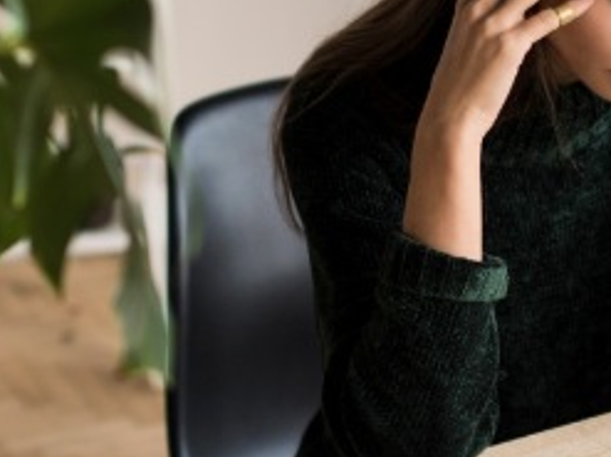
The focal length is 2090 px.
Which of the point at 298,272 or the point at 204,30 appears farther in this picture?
the point at 204,30

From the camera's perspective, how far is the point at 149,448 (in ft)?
10.2

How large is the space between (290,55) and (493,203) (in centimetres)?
197

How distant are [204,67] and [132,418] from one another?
75 centimetres

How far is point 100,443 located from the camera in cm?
311

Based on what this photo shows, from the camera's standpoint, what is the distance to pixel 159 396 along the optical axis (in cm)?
323

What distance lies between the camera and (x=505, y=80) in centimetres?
157

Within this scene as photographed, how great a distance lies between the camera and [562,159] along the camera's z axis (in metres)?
1.76

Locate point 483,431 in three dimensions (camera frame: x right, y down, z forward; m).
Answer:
(0.14, 0.15, 1.60)

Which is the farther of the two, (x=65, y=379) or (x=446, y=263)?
(x=65, y=379)

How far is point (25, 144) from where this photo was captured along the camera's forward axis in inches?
30.5

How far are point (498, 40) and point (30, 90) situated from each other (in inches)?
33.2

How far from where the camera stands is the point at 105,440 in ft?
10.2

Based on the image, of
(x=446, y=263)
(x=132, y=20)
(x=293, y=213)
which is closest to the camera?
(x=132, y=20)

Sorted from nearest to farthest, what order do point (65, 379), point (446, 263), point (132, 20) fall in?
point (132, 20) < point (446, 263) < point (65, 379)

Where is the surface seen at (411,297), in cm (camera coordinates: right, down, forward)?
(8, 5, 156)

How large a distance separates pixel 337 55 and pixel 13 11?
1.01m

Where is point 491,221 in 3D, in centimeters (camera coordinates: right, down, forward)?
(16, -1, 177)

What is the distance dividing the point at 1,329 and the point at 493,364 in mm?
2013

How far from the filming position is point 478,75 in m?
1.57

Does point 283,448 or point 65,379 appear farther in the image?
point 65,379

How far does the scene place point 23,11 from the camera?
2.44 ft

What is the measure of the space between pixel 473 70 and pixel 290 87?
0.22m
